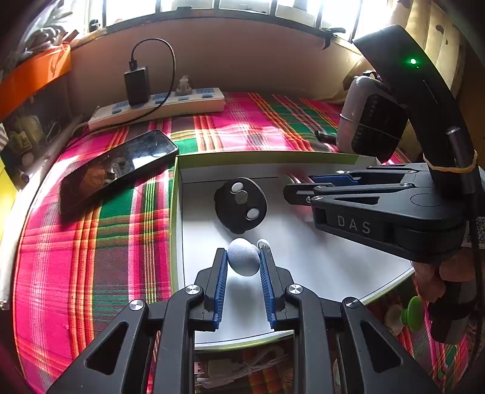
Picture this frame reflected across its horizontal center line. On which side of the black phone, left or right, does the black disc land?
right
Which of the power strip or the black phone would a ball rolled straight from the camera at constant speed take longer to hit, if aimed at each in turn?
the power strip
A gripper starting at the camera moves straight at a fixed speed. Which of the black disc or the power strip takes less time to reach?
the black disc
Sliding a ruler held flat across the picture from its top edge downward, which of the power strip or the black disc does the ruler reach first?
the power strip
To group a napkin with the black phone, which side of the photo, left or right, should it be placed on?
left
